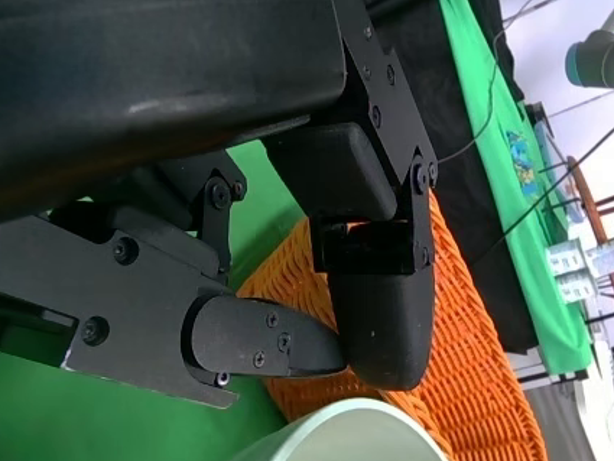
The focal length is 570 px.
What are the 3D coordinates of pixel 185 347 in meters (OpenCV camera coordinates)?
(-0.025, 0.024, 0.119)

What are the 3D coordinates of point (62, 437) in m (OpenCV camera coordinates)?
(-0.085, 0.072, 0.201)

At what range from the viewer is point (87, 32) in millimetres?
66

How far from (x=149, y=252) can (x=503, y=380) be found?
372 millimetres

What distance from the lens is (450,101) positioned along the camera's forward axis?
84.2 cm

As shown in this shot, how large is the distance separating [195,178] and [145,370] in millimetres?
50

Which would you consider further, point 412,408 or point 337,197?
point 412,408

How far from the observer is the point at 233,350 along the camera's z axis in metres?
0.13

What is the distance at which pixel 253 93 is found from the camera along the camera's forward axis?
8.5 centimetres

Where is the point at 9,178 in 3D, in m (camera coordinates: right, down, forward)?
(-0.033, -0.006, 0.065)

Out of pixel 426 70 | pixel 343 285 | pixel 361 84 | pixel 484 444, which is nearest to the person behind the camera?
pixel 361 84

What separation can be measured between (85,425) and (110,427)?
11 mm

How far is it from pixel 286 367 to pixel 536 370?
3.034 feet

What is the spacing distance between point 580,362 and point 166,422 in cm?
85.4

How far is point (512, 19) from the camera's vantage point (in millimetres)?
1771

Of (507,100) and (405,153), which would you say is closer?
(405,153)

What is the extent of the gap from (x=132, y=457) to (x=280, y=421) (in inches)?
3.79

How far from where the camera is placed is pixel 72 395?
21.0cm

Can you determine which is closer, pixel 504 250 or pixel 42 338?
pixel 42 338

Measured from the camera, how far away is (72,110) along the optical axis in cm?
6.6

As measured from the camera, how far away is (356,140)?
12.3 cm

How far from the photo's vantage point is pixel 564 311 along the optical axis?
35.71 inches

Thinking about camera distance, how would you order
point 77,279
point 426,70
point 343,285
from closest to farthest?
point 77,279 < point 343,285 < point 426,70
